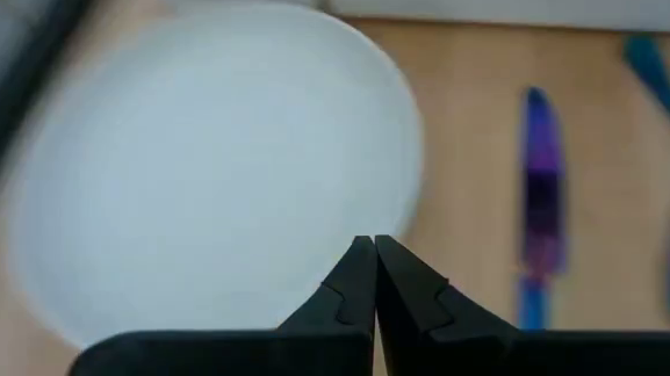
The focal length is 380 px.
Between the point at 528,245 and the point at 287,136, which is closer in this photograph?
the point at 528,245

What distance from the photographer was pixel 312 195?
18.7cm

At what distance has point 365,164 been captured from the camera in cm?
18.3

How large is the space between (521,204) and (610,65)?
0.337ft

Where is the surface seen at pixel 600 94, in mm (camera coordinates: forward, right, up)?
(196, 143, 50)

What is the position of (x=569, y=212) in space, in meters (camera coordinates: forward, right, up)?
(0.172, 0.110, -0.012)

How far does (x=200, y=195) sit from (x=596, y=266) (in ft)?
0.623

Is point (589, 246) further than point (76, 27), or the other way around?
point (76, 27)

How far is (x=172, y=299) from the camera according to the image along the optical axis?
166 millimetres

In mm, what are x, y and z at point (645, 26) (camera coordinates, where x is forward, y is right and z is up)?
(202, 173, 90)

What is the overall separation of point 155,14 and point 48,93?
0.283 feet

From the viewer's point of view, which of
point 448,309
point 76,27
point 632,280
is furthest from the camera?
point 76,27

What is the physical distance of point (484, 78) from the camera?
20.9 centimetres

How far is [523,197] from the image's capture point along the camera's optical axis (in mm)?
177

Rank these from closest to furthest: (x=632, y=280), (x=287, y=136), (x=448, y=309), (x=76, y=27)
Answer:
(x=448, y=309) < (x=632, y=280) < (x=287, y=136) < (x=76, y=27)

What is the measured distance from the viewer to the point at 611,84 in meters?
0.198

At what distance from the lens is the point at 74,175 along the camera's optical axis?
197 mm

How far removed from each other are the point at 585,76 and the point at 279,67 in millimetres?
173

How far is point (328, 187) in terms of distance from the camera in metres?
0.187

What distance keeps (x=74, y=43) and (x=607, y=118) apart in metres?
0.335

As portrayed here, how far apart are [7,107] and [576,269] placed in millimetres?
327

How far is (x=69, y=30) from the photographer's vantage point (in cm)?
26.8

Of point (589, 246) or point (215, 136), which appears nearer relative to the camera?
point (589, 246)
